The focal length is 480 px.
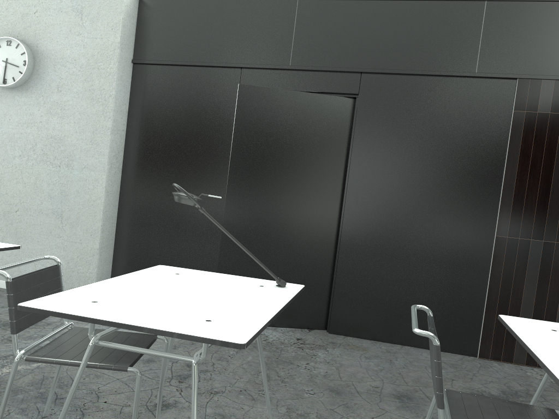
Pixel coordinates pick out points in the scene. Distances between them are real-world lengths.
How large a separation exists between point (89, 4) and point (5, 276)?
3021 millimetres

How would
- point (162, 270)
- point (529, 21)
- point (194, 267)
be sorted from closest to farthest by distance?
point (162, 270)
point (529, 21)
point (194, 267)

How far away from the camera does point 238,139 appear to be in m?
3.59

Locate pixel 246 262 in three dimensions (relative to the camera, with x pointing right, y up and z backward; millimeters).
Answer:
(-250, -402, -3658)

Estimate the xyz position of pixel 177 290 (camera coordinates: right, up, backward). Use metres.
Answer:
(-0.38, -0.30, -1.78)

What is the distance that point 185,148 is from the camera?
155 inches

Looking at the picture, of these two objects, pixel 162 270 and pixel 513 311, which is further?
pixel 513 311

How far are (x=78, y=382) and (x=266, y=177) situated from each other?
2337 mm

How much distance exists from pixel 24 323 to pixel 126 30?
2905mm

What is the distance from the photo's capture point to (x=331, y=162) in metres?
3.69

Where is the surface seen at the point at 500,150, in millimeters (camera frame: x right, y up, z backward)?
(1548, 415, -3393)

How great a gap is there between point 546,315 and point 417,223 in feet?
3.48

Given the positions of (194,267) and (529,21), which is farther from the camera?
(194,267)

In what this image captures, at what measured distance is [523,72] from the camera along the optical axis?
335 centimetres

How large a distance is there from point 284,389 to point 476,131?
221 cm

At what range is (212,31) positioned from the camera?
12.7ft

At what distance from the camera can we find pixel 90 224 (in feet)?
12.8

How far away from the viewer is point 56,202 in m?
3.96

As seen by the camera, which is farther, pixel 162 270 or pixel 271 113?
pixel 271 113

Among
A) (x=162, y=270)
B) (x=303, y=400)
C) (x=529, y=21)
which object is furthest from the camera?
(x=529, y=21)

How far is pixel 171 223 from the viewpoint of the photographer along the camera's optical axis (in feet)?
13.0

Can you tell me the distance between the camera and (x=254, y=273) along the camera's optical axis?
12.0 ft

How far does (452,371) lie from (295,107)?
7.01 feet
